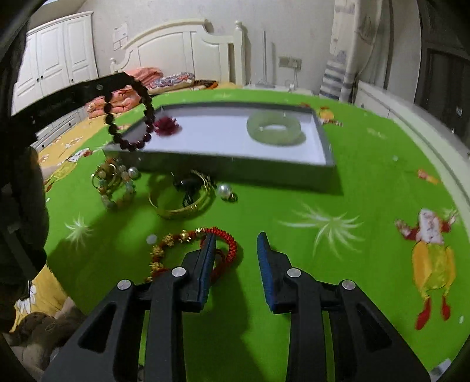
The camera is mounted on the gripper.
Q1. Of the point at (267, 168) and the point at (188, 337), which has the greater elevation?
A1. the point at (267, 168)

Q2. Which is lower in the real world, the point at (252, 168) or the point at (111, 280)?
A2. the point at (111, 280)

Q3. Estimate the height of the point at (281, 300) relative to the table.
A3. approximately 4.3 centimeters

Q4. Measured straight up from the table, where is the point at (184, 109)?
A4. approximately 2.0 centimeters

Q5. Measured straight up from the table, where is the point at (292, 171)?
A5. approximately 2.1 centimeters

